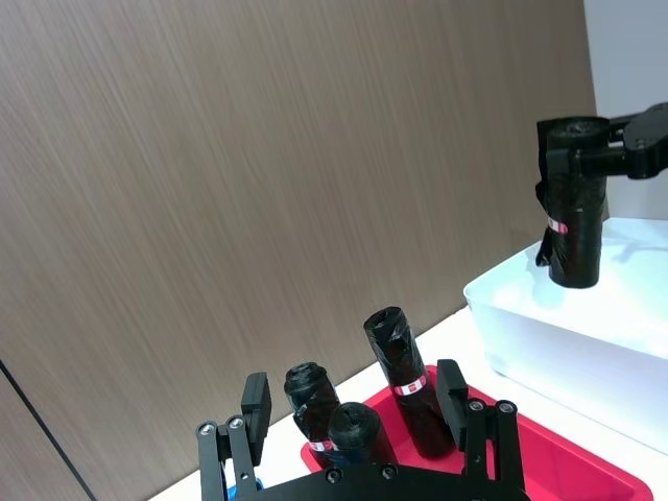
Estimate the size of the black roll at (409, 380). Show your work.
True span: about 16.0 cm
Endpoints: (379, 311), (441, 454)
Span in pixels = sqrt((441 - 379)^2 + (454 - 311)^2) = 156 px
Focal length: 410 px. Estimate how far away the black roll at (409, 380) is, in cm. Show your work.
Depth = focal length * true span / span in pixels = 410 * 16.0 / 156 = 42.1 cm
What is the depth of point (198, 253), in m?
0.506
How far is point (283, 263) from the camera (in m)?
0.554
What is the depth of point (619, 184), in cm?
78.3
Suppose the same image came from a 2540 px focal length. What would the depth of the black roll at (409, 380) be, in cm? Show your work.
Depth = focal length * true span / span in pixels = 2540 * 16.0 / 156 = 260.5 cm
